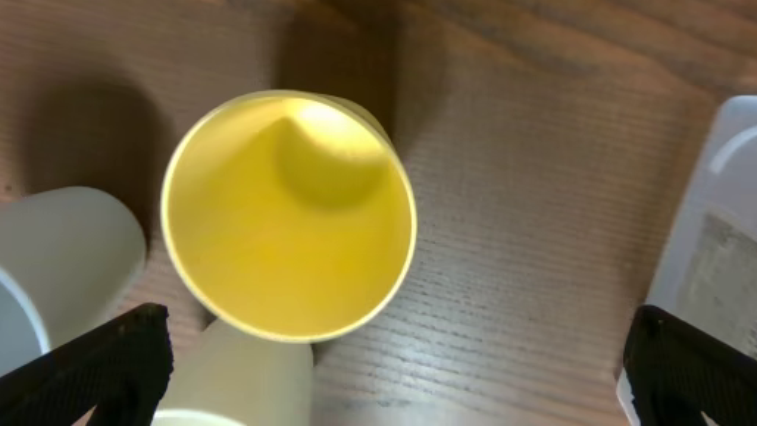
Prompt: Left or right: where is the white cup at [30, 266] relative to the jaws?
Response: left

Prompt: How far must the end effector move forward until its tips are level with the white cup at [30, 266]? A rough figure will do.
Response: 5 cm

Prompt: Give the lateral move that would center the gripper on the yellow cup at [288, 212]. A rough figure will do.
Response: 4 cm to the left

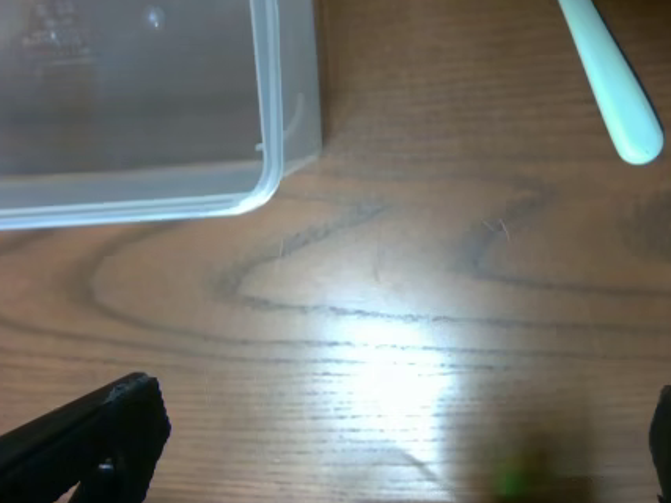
Prompt: Left or right: where is the teal spoon relative to the jaws?
Response: right

Prompt: How far must the end effector move forward until its tips are level with the teal spoon? A rough figure will do.
Response: 17 cm

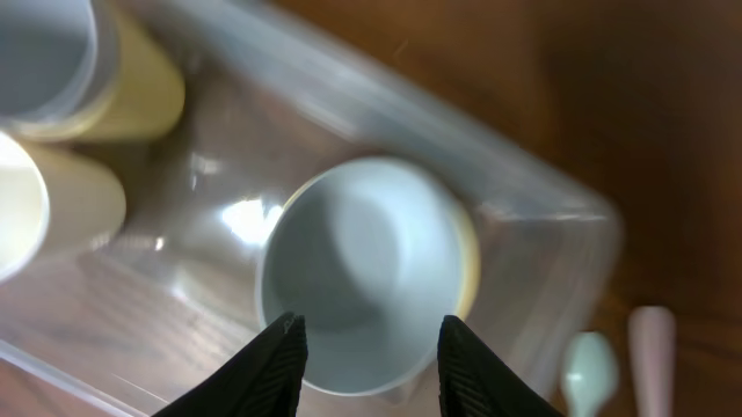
Prompt: How far must the end effector move forward until its tips are level with the bowl at [369, 265]? A rough figure will do.
Response: 15 cm

